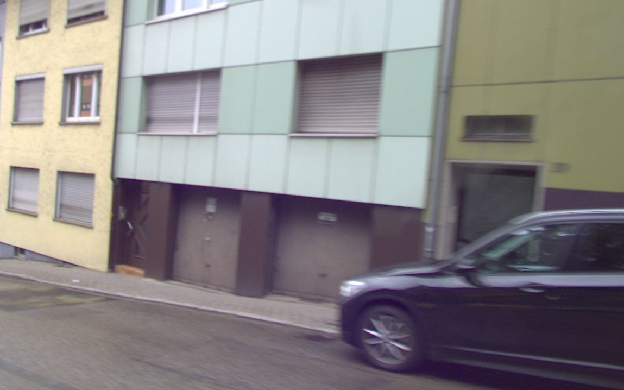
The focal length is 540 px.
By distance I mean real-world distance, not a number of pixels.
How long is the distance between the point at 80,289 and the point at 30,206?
6.55 meters

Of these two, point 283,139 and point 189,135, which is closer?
point 283,139

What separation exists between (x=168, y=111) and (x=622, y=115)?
348 inches

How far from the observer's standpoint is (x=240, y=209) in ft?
36.9

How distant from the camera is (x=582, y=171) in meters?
7.52

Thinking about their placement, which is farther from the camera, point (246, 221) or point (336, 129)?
point (246, 221)

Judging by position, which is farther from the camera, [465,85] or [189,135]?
[189,135]

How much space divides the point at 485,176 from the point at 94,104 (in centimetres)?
1228

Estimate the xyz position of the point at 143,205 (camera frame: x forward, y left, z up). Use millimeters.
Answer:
(13070, 4201, -247)

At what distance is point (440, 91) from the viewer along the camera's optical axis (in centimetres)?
862

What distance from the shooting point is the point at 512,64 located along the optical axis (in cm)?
807

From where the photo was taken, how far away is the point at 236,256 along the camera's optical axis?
440 inches

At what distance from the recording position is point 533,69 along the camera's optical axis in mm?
7889

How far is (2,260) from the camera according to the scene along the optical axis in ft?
54.1

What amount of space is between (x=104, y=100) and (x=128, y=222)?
3.20m

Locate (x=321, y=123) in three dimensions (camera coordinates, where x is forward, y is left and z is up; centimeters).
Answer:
(999, -14, 126)

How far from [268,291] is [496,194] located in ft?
14.8

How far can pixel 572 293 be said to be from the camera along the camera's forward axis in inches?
187

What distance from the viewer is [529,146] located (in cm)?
793

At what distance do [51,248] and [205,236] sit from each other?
241 inches

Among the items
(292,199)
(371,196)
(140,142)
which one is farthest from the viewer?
(140,142)

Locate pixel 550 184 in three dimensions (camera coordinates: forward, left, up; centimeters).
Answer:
(771, -311, 13)

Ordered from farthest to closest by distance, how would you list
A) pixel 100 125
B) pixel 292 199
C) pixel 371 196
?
pixel 100 125, pixel 292 199, pixel 371 196
